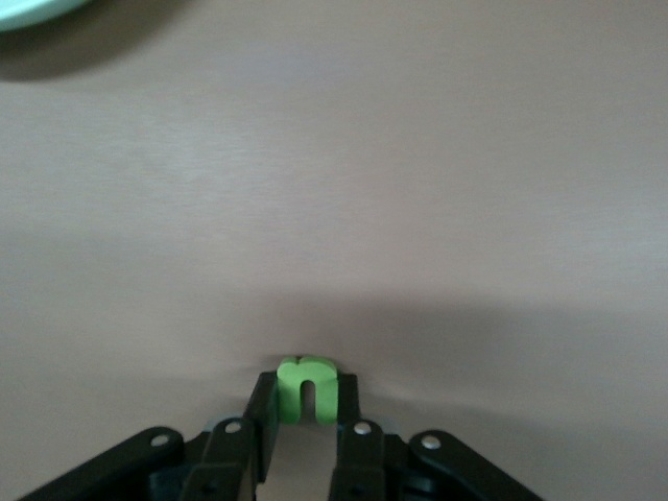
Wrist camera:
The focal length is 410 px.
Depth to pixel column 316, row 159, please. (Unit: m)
I'd estimate 0.166 m.
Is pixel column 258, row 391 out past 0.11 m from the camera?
Yes.
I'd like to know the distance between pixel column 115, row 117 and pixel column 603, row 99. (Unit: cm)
Roughly 20.2 cm in a straight line.
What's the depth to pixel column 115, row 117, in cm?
Pixel column 115, row 117 sits about 16.7 cm away.
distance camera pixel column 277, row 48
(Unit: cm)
Close to 16.6 cm.
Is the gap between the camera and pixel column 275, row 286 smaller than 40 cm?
Yes.
